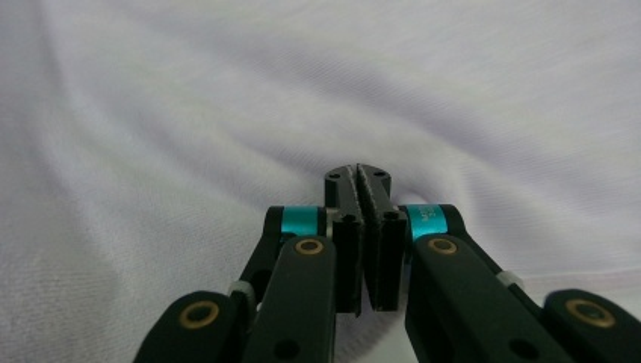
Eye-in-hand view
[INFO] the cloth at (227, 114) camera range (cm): 16.1
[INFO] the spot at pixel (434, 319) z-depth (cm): 6.5
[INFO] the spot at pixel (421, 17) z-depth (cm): 18.4
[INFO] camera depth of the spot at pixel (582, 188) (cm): 14.5
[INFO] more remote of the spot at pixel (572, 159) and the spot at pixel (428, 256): spot at pixel (572, 159)
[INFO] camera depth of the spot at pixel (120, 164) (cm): 15.5
